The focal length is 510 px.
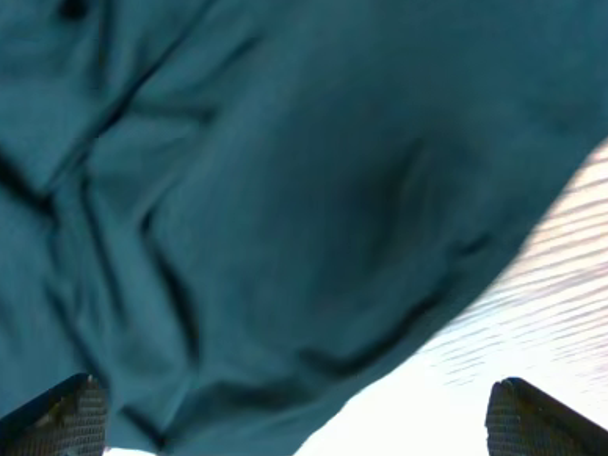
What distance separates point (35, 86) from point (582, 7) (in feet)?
0.812

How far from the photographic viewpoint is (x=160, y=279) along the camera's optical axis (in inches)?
10.35

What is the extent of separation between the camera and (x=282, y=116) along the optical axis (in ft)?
0.767

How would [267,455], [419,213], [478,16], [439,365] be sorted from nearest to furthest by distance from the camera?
[478,16], [419,213], [439,365], [267,455]

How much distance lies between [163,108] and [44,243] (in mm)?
98

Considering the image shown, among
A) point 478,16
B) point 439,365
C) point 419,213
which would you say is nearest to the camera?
point 478,16

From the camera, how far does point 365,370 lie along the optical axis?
267 mm

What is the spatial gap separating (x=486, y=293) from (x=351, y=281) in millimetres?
66

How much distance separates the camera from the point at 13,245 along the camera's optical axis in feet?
0.869

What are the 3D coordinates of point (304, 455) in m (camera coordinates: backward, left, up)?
(-0.286, 0.000, -0.127)

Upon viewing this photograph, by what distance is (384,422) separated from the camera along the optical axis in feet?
0.904

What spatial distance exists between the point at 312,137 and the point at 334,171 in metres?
0.019

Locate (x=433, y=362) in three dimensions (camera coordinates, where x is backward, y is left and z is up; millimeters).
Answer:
(-263, -66, -69)

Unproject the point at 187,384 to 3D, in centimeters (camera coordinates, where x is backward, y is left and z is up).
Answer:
(-28.0, 6.4, -8.6)

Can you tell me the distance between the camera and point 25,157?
250 mm

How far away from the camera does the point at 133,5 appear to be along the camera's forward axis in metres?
0.225

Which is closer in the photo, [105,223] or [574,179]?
[574,179]

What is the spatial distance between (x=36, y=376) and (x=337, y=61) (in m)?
0.239

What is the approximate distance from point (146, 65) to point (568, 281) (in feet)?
0.733

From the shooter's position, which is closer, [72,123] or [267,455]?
[72,123]

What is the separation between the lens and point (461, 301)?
0.252m

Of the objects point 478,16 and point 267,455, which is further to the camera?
point 267,455

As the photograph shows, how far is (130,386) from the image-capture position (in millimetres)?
283
